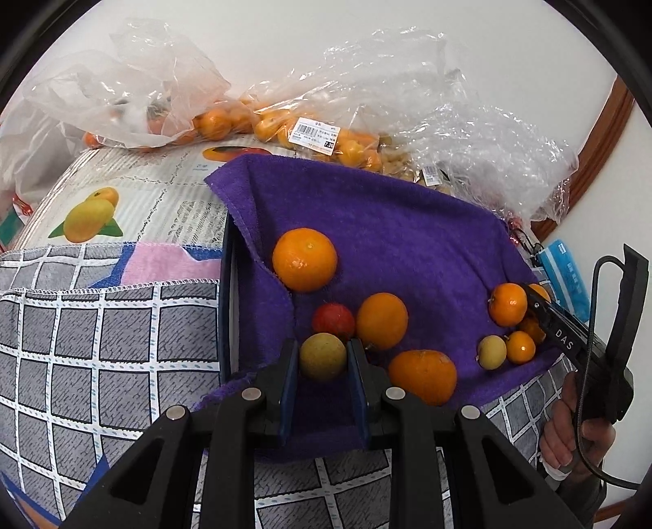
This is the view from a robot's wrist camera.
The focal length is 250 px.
- How far off is the dark-rimmed tray at (x=228, y=293) from whoever took this picture? No need to be exact.
- 119 mm
- How far off is the point at (x=454, y=420) from whoever took this picture? No need to be exact.
- 65 mm
- How far off is the purple towel at (x=387, y=228) from whoever took this picture? No need to be exact.
- 227 mm
- How far off is the point at (x=437, y=232) from whoever took this picture? No need to be exact.
- 252 mm
- How far off is the small yellow-green fruit at (x=323, y=356) from whoever took this picture? No need to be exact.
- 108 mm
- How far off is the point at (x=461, y=96) from whoever took this picture? No need to be exact.
- 252 mm
- how far past the point at (x=199, y=374) is the point at (x=510, y=253), depth-wise
No need to be exact.
- 138 mm
- So how far is the point at (x=199, y=374) from the purple towel at (x=387, y=228)? No need to be exact.
- 197 mm
